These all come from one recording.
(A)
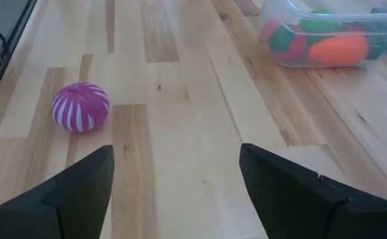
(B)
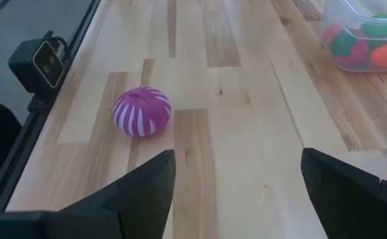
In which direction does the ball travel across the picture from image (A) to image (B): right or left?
right

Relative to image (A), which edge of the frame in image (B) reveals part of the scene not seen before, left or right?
left

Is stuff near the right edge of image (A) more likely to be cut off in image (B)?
yes

